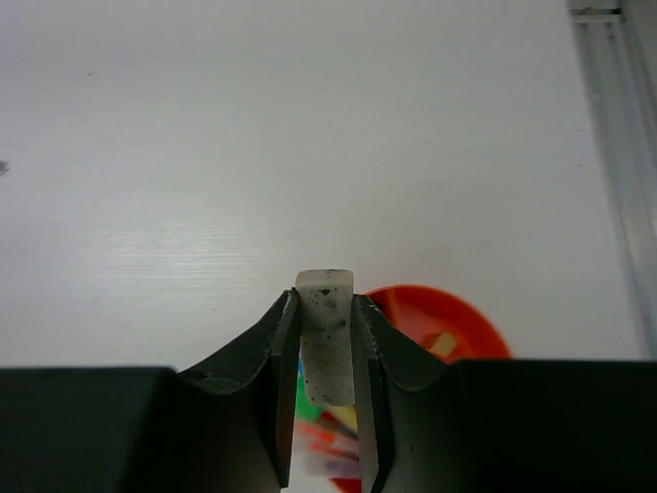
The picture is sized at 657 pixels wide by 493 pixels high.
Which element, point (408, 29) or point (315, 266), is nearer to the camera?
point (315, 266)

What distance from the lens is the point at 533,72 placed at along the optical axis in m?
0.430

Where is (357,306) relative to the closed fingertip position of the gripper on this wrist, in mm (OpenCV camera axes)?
(10, -1, -21)

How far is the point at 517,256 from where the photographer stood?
15.01 inches

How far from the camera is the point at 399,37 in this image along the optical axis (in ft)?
1.449

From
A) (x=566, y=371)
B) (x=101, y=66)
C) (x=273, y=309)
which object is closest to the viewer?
(x=566, y=371)

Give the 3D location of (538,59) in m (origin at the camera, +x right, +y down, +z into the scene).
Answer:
(0.232, -0.202, 0.434)

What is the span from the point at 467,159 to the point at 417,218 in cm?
8.2

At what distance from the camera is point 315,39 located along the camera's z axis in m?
0.441

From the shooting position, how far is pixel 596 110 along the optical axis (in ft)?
1.376

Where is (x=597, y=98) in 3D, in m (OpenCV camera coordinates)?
(0.289, -0.155, 0.423)

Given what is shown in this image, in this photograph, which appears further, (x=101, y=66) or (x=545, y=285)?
(x=101, y=66)

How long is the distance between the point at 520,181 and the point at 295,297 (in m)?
0.343

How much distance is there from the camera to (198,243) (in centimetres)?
38.6

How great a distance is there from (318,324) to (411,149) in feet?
1.008

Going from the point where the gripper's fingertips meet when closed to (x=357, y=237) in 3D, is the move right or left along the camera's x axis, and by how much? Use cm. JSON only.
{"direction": "right", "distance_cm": 3.1}

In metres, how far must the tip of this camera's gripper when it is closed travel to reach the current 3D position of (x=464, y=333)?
0.210

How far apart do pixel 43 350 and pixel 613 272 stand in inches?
20.93

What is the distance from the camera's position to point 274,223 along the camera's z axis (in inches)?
15.36

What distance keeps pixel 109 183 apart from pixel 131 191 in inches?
1.01

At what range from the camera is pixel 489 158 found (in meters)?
0.406

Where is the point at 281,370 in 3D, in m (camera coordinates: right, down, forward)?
(-0.011, 0.031, 0.100)

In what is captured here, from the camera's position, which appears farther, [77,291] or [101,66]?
[101,66]

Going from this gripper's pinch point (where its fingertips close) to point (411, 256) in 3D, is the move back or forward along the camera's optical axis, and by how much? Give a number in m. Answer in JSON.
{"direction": "forward", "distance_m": 0.233}

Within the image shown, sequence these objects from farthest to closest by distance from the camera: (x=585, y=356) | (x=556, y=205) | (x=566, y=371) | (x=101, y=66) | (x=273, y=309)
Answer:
(x=101, y=66) → (x=556, y=205) → (x=585, y=356) → (x=273, y=309) → (x=566, y=371)

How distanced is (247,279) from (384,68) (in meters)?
0.266

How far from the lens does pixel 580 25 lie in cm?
44.6
